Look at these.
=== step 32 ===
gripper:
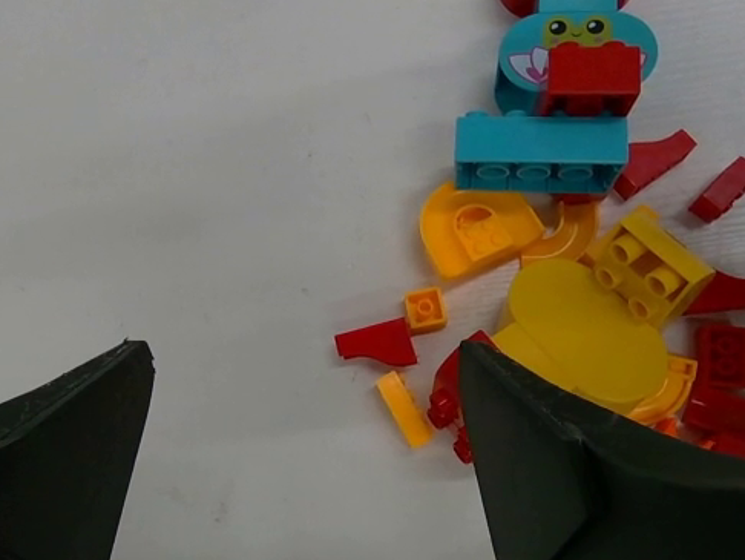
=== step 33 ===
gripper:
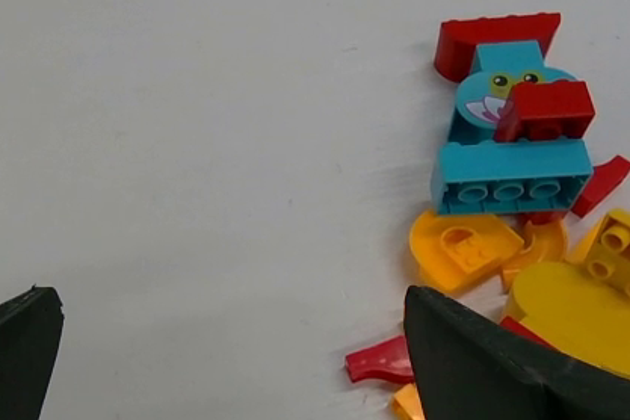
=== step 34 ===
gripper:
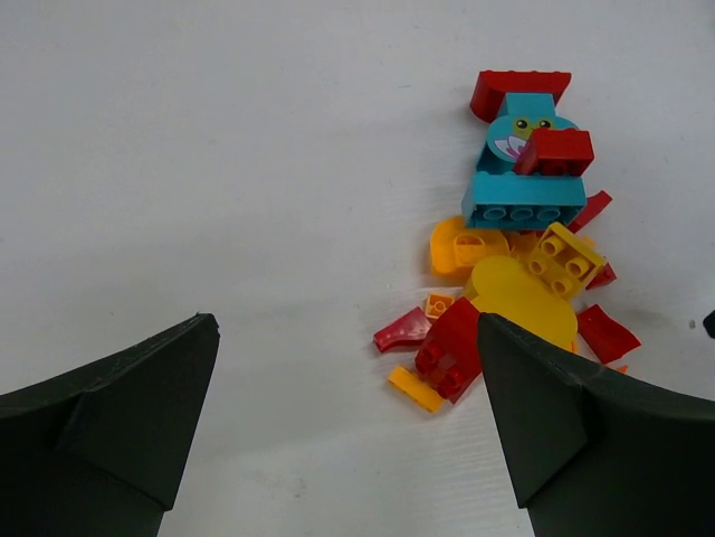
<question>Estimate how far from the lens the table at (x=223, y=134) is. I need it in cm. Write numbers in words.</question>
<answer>Thirty-two centimetres.</answer>
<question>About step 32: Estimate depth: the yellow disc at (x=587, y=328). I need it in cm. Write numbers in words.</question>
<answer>Twenty-two centimetres.</answer>
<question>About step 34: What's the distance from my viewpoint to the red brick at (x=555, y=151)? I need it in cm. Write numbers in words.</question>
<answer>Twenty-four centimetres.</answer>
